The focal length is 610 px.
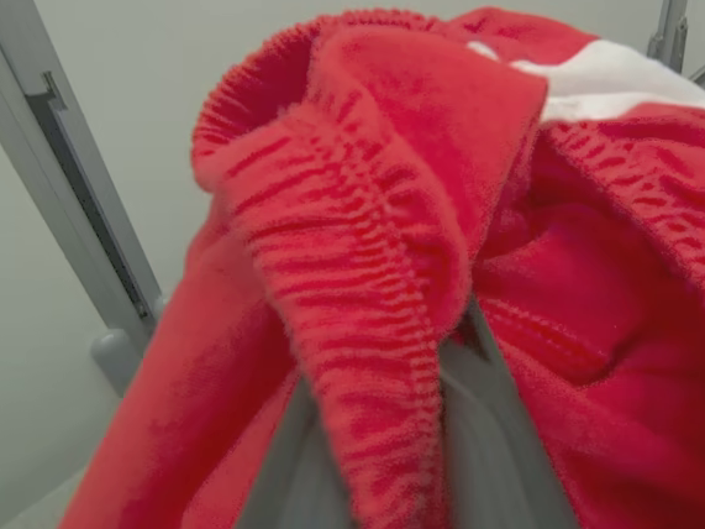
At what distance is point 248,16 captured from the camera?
0.57 m

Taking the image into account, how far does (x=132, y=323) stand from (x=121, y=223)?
0.11 metres

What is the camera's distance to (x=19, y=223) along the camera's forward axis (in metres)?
0.53

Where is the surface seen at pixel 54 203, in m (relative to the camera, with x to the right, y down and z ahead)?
(-0.254, -0.053, 0.544)

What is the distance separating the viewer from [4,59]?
1.552 ft

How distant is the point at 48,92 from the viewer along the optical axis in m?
0.50

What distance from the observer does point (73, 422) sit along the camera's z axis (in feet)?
2.17

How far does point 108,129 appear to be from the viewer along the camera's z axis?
1.777 feet

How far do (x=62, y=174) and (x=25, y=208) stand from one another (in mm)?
40

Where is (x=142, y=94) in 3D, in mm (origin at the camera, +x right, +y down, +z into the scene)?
(-182, -148, 544)

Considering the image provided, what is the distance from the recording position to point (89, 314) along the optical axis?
614mm

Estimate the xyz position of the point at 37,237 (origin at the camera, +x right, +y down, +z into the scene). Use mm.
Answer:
(-269, -23, 549)

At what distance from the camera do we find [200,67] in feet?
1.85

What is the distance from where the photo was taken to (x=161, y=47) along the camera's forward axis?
534 mm
